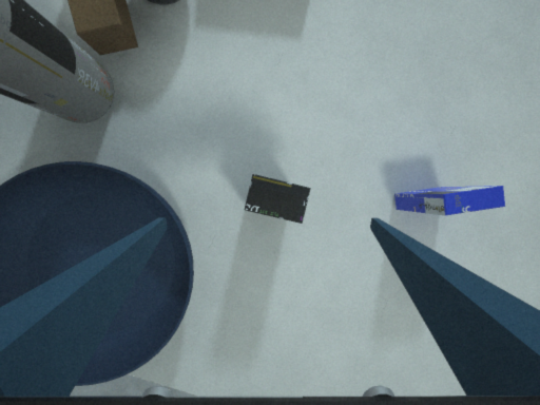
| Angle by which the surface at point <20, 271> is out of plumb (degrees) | 51 deg |
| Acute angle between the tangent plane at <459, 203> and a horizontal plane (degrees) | 0 deg |
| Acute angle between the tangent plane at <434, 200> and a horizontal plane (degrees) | 90 deg |
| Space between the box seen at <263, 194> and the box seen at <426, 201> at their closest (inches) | 3.6 inches |
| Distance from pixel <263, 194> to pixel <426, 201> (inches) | 4.9 inches |
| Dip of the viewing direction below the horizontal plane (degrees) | 86 deg |
